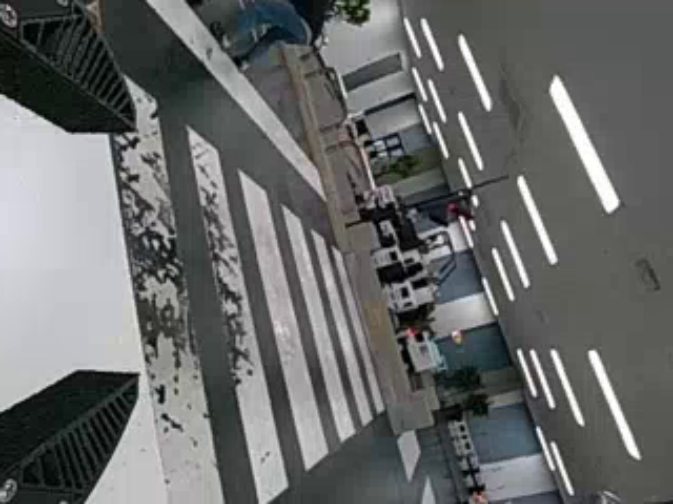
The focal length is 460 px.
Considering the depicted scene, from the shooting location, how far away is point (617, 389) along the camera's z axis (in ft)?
17.307

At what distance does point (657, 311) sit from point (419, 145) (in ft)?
39.640

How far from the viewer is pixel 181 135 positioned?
273.5cm

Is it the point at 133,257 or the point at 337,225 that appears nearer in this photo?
the point at 133,257

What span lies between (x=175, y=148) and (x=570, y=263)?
466.4cm

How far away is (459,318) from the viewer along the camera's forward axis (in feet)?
47.195

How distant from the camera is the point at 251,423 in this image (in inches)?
96.59

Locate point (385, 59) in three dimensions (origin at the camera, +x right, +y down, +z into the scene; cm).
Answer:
(145.3, -578.3, 1376.9)

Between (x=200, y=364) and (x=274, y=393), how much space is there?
32.97 inches

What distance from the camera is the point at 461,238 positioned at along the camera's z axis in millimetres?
14750

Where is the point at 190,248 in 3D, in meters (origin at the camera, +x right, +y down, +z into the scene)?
(-0.785, -0.017, 2.397)

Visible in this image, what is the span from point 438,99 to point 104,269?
11.153 meters

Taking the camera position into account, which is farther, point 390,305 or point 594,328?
point 390,305

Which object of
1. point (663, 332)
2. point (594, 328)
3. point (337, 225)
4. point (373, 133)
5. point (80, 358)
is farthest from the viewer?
point (373, 133)

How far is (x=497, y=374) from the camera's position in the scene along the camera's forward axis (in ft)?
44.934

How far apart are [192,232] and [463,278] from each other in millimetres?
13138

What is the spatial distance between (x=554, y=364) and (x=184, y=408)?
783.3 cm

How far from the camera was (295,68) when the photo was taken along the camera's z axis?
7.496 metres

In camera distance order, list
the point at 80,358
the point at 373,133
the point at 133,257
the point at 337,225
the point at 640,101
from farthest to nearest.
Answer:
the point at 373,133
the point at 337,225
the point at 640,101
the point at 133,257
the point at 80,358

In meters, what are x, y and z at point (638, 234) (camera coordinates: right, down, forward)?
(2.275, -0.137, 3.595)

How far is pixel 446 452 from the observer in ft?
42.922

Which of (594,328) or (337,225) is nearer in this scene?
(594,328)

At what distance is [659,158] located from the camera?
2.984m
